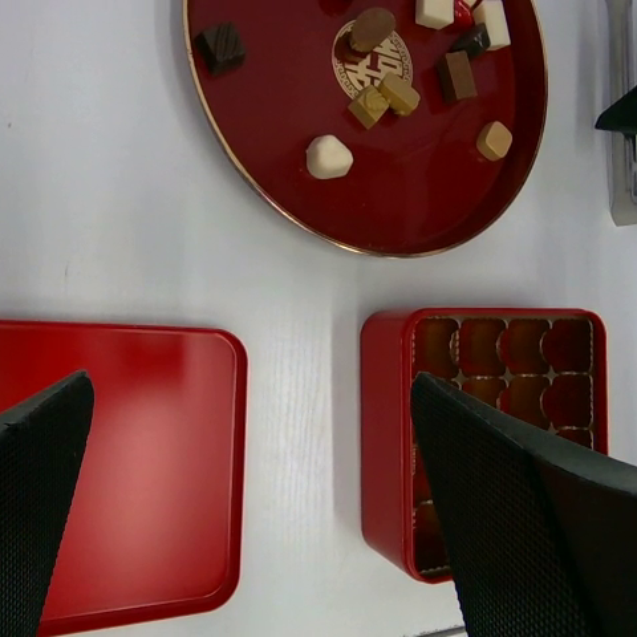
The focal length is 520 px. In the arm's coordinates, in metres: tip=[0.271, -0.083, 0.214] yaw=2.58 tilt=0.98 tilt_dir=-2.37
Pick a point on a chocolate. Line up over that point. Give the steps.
Chocolate: pixel (222, 49)
Spot straight below the gripper: (151, 367)
Error right in the image ~ 0.037 m
Error up in the image ~ 0.205 m
Image right, in the arm's axes = (cos(yaw), sin(yaw)) = (cos(2.58), sin(2.58)) = (-0.846, 0.533)
Image up, in the arm's axes = (-sin(yaw), cos(yaw)) = (-0.533, -0.846)
Move = error right * image right + error up * image up = 0.037 * (-0.846, 0.533) + 0.205 * (-0.533, -0.846) = (-0.141, -0.154) m
Goal = tip + move = (0.271, -0.083) + (-0.141, -0.154) = (0.130, -0.237) m
Length of the move = sqrt((-0.141)**2 + (-0.154)**2) = 0.209 m
Lined up before moving (within 0.02 m)? 0.209 >= 0.02, so no
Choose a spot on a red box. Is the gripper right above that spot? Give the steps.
Red box: pixel (534, 364)
Spot straight below the gripper: (151, 367)
Error right in the image ~ 0.277 m
Error up in the image ~ 0.001 m
Image right, in the arm's axes = (cos(yaw), sin(yaw)) = (cos(2.58), sin(2.58)) = (-0.846, 0.533)
Image up, in the arm's axes = (-sin(yaw), cos(yaw)) = (-0.533, -0.846)
Move = error right * image right + error up * image up = 0.277 * (-0.846, 0.533) + 0.001 * (-0.533, -0.846) = (-0.235, 0.147) m
Goal = tip + move = (0.271, -0.083) + (-0.235, 0.147) = (0.036, 0.064) m
Length of the move = sqrt((-0.235)**2 + 0.147**2) = 0.277 m
Lined up (within 0.02 m)? 0.277 >= 0.02, so no
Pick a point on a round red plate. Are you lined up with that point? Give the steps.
Round red plate: pixel (418, 193)
Spot straight below the gripper: (151, 367)
Error right in the image ~ 0.201 m
Error up in the image ~ 0.133 m
Image right, in the arm's axes = (cos(yaw), sin(yaw)) = (cos(2.58), sin(2.58)) = (-0.846, 0.533)
Image up, in the arm's axes = (-sin(yaw), cos(yaw)) = (-0.533, -0.846)
Move = error right * image right + error up * image up = 0.201 * (-0.846, 0.533) + 0.133 * (-0.533, -0.846) = (-0.241, -0.005) m
Goal = tip + move = (0.271, -0.083) + (-0.241, -0.005) = (0.030, -0.088) m
Length of the move = sqrt((-0.241)**2 + (-0.005)**2) = 0.241 m
Lined up (within 0.02 m)? 0.241 >= 0.02, so no
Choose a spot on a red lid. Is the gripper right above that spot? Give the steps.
Red lid: pixel (150, 547)
Spot straight below the gripper: (151, 367)
Error right in the image ~ 0.001 m
Error up in the image ~ -0.116 m
Image right, in the arm's axes = (cos(yaw), sin(yaw)) = (cos(2.58), sin(2.58)) = (-0.846, 0.533)
Image up, in the arm's axes = (-sin(yaw), cos(yaw)) = (-0.533, -0.846)
Move = error right * image right + error up * image up = 0.001 * (-0.846, 0.533) + (-0.116) * (-0.533, -0.846) = (0.061, 0.099) m
Goal = tip + move = (0.271, -0.083) + (0.061, 0.099) = (0.332, 0.016) m
Length of the move = sqrt(0.061**2 + 0.099**2) = 0.116 m
Lined up (within 0.02 m)? 0.116 >= 0.02, so no
